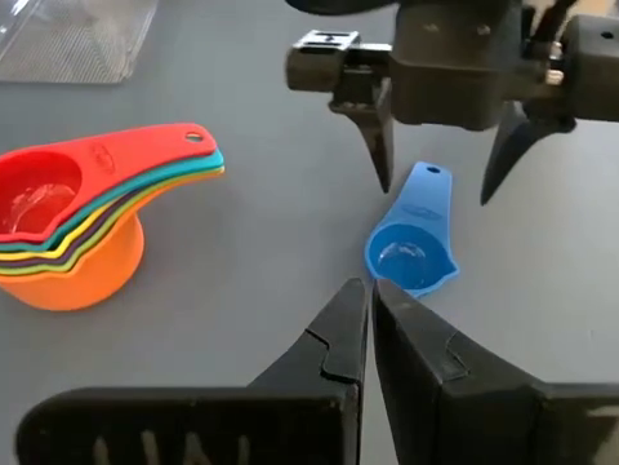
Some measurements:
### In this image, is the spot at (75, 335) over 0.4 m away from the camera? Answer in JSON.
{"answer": false}

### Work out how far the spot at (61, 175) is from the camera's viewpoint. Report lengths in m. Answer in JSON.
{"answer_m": 0.238}

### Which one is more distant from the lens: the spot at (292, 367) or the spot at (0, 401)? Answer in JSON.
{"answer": "spot at (0, 401)"}

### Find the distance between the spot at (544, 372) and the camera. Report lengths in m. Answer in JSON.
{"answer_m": 0.233}

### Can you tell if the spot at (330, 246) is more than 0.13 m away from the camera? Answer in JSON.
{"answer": true}

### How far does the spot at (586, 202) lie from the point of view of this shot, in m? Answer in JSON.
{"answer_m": 0.306}

